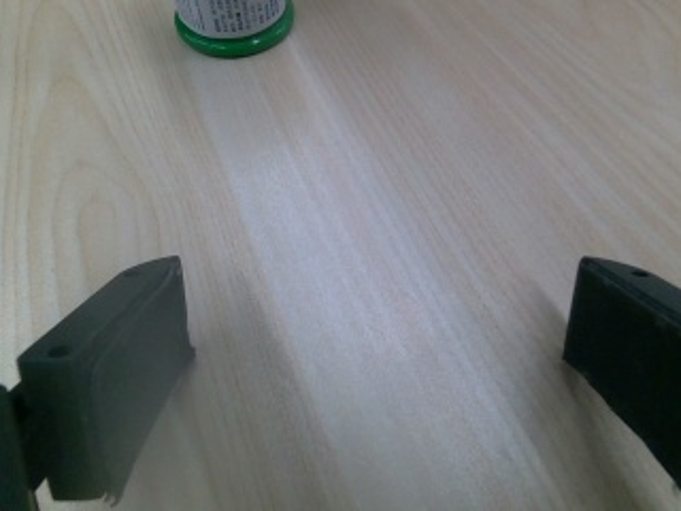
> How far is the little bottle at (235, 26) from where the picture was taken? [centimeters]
14.3 centimeters from the camera.
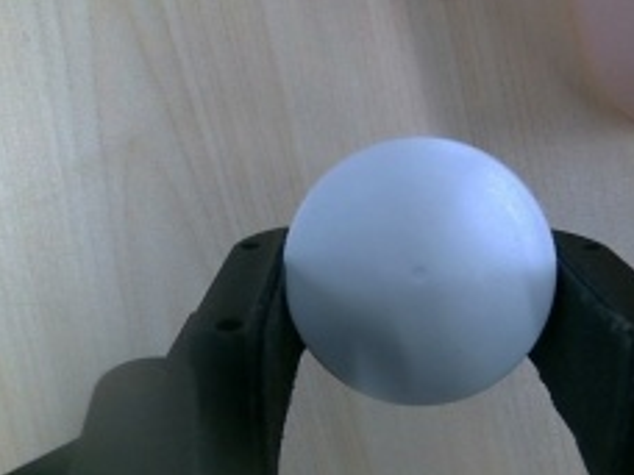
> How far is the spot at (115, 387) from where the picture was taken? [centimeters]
6.9 centimeters from the camera.
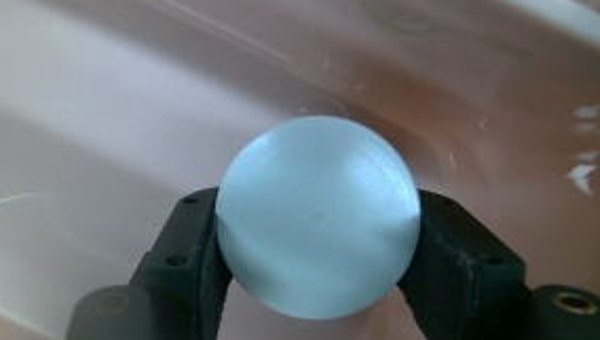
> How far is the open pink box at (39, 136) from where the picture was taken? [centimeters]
17.9 centimeters from the camera.
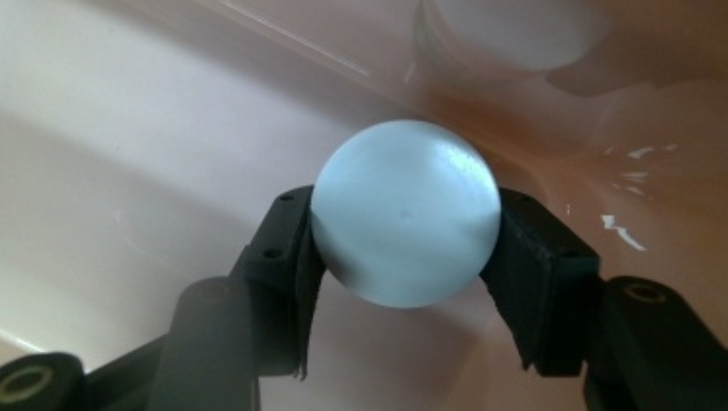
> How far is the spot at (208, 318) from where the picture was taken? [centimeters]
6.2 centimeters from the camera.
